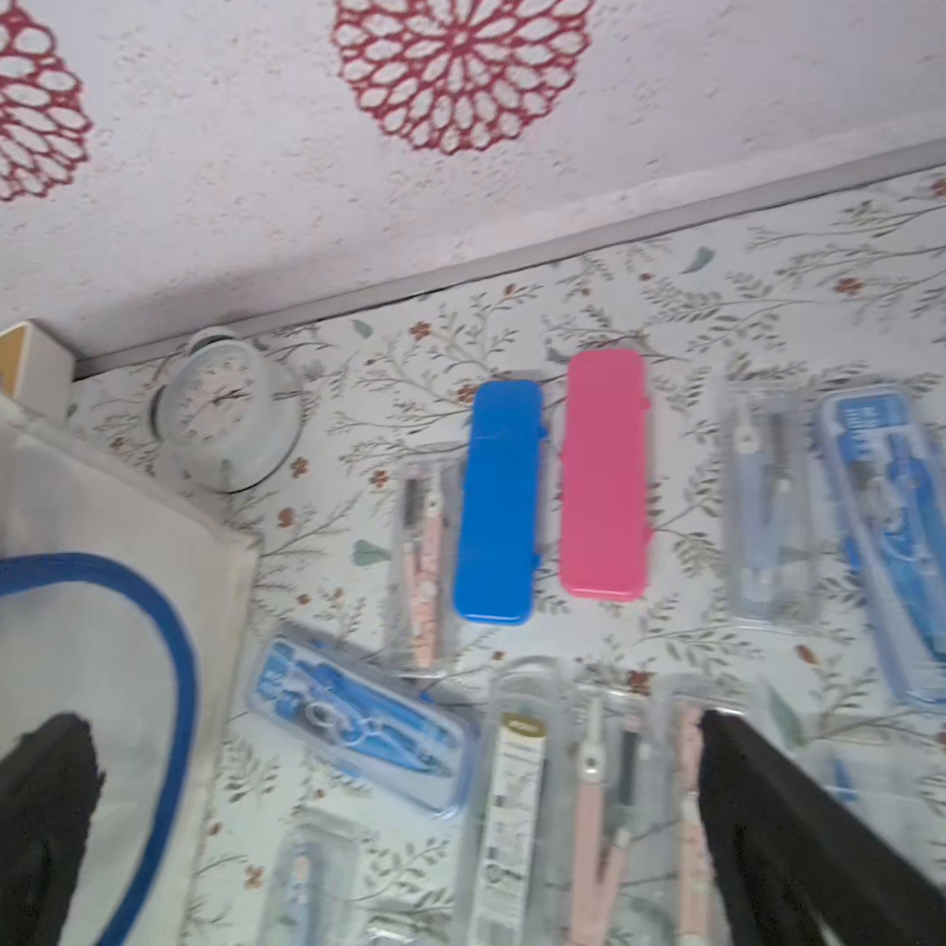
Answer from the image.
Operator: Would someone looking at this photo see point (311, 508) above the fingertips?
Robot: Yes.
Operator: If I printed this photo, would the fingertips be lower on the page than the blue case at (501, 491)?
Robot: Yes.
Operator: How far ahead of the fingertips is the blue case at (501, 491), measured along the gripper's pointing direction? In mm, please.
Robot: 291 mm.
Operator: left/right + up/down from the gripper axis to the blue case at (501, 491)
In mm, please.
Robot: Right 67 mm and down 150 mm.
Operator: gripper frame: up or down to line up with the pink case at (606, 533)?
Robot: Down.
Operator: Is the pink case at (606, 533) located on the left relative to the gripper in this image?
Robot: No.
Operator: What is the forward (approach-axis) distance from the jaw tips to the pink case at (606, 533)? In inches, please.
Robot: 9.8 in.
